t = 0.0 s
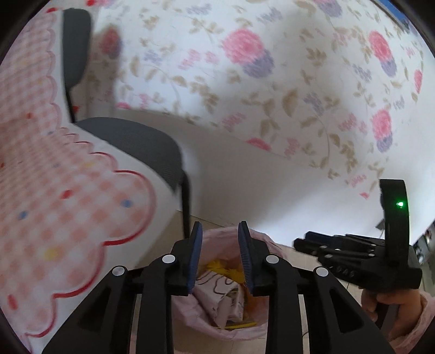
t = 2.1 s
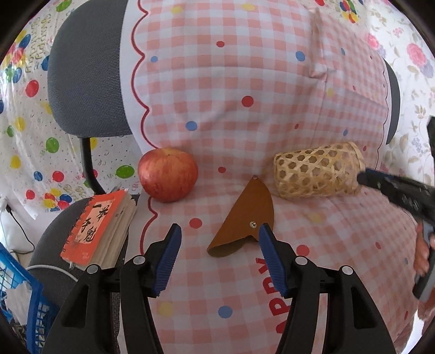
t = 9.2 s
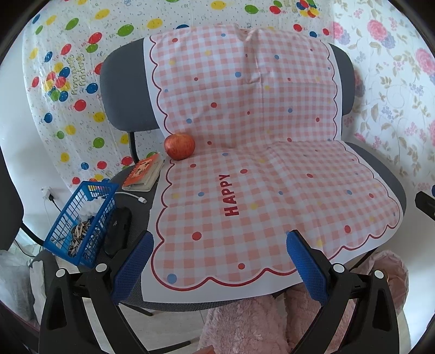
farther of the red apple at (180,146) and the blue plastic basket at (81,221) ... the red apple
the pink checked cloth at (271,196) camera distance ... 28.4 centimetres
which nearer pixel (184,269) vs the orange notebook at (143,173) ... pixel (184,269)
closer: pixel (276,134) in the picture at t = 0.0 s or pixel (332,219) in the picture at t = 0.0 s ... pixel (276,134) in the picture at t = 0.0 s
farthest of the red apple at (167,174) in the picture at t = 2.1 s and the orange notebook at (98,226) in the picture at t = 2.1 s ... the red apple
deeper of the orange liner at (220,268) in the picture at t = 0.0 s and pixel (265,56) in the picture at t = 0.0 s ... the orange liner at (220,268) in the picture at t = 0.0 s
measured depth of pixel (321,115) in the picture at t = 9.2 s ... 43.2 centimetres
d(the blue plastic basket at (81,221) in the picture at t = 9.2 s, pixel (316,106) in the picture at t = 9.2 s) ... 67.5 centimetres
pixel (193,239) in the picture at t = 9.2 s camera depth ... 24.7 centimetres
